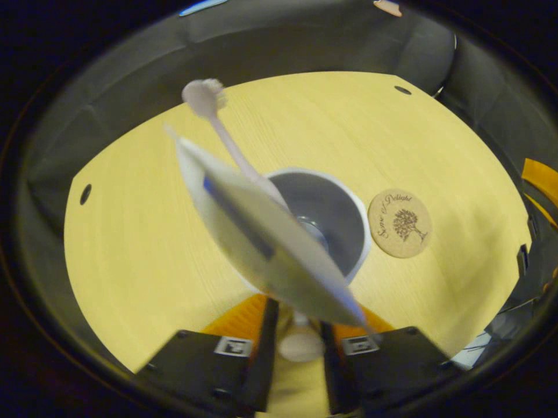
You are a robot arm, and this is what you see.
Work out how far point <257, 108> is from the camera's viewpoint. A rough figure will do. 34 centimeters.
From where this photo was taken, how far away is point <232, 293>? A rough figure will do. 19 centimeters.
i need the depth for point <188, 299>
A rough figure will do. 18 centimeters.
